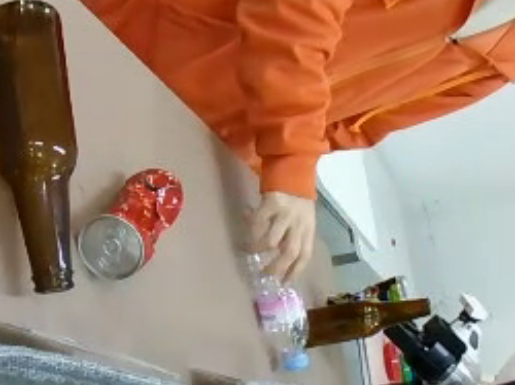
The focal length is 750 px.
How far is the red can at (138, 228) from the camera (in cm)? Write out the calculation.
Physical size ≈ 4.8 cm
Opposite edges: (110, 203), (156, 245)
Size in pixels = √((156 - 110)² + (245 - 203)²) = 62 px
Distance = focal length × physical size / size in pixels = 750 × 4.8 / 62 = 58.1 cm
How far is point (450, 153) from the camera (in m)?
3.576
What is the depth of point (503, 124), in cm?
334.6
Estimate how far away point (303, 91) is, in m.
0.848
